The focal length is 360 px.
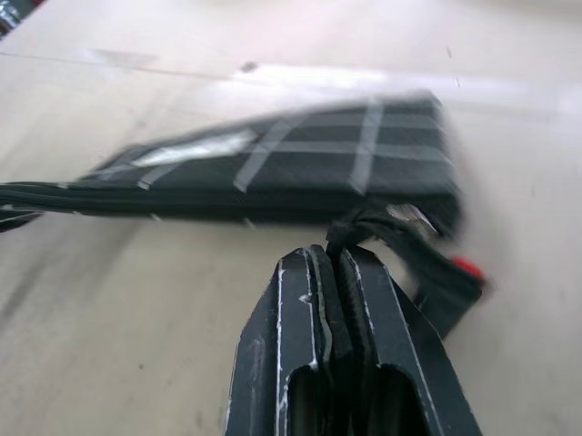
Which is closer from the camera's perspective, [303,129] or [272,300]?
[272,300]

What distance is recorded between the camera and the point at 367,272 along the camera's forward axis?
73mm

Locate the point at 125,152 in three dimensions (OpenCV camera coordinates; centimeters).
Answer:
(-8.5, -3.5, 19.0)

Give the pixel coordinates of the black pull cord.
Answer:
[364, 222]

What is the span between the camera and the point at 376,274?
0.236 ft

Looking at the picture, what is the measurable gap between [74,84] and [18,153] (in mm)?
93

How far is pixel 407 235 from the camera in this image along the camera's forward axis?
8.7 cm

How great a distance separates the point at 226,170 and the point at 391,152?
6.6 cm

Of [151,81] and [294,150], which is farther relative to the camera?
[151,81]

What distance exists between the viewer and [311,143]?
0.513 feet

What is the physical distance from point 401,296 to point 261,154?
3.97 inches

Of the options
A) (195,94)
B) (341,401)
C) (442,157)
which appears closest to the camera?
(341,401)

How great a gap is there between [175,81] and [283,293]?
11.23 inches

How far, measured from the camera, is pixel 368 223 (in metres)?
0.090

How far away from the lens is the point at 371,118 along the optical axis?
16.5 centimetres

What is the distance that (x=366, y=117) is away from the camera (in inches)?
6.54

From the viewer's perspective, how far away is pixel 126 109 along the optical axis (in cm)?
30.3

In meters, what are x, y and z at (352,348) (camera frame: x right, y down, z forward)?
(0.011, 0.022, 0.061)
